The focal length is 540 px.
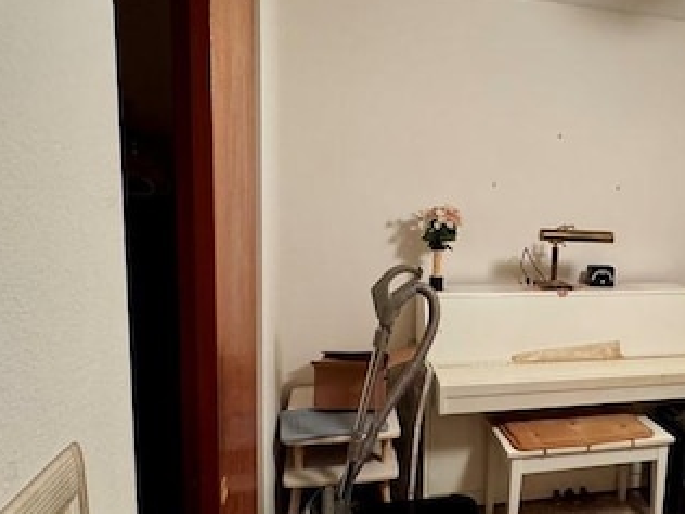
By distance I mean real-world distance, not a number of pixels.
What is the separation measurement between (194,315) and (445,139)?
172cm

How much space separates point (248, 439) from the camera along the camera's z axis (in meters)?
1.49

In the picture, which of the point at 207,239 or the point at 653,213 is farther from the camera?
the point at 653,213

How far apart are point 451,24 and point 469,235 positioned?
97cm

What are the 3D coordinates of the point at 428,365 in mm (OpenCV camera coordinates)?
(383, 459, 2268)

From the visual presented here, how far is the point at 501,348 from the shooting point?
7.49ft

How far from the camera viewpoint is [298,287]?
8.47 ft

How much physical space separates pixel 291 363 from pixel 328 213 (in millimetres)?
709

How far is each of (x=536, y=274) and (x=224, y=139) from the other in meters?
1.85

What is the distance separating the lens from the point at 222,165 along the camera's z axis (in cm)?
115

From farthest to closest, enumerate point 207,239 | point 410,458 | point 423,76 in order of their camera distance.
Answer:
1. point 423,76
2. point 410,458
3. point 207,239

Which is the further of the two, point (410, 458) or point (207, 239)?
point (410, 458)

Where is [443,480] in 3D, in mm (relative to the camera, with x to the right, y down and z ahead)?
(497, 1059, 2509)

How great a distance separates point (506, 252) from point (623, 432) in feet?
3.23

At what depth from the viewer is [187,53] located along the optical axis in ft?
3.42

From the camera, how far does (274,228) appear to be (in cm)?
225

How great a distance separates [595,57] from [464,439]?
1.96 metres

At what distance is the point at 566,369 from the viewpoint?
2.17m

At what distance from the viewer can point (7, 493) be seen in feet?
1.37

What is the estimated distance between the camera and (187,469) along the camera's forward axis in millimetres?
1157

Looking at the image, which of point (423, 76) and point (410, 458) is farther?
point (423, 76)

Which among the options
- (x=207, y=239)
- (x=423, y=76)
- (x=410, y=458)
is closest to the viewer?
(x=207, y=239)

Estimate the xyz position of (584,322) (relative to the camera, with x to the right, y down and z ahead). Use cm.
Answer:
(112, 30, 230)
